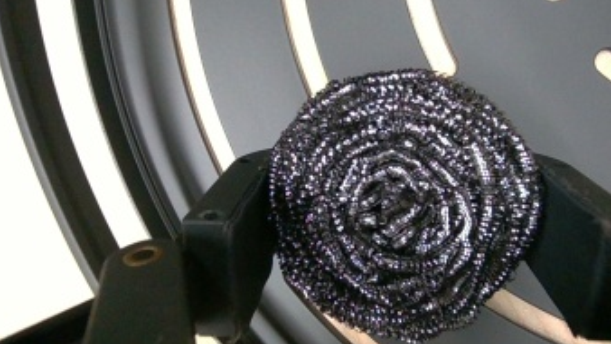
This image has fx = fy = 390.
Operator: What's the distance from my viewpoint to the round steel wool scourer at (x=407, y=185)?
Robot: The round steel wool scourer at (x=407, y=185) sits about 0.077 metres away.
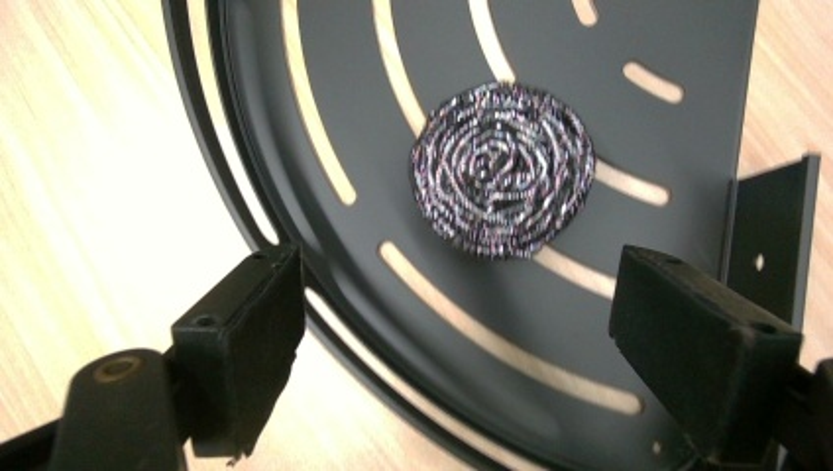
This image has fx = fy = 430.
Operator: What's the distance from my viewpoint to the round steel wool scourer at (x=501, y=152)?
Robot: The round steel wool scourer at (x=501, y=152) sits about 0.135 metres away.
